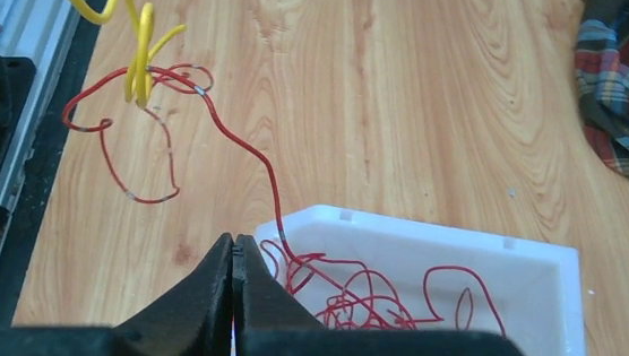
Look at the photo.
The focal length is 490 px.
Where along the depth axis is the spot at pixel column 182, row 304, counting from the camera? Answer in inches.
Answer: 3.4 inches
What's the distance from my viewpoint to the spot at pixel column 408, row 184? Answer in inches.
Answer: 15.0 inches
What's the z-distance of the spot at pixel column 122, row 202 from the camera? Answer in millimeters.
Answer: 365 millimeters
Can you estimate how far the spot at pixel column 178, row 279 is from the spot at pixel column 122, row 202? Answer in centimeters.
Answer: 7.9 centimeters
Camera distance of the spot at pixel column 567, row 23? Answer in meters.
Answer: 0.469 meters
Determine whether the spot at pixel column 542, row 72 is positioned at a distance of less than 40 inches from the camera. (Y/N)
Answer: Y
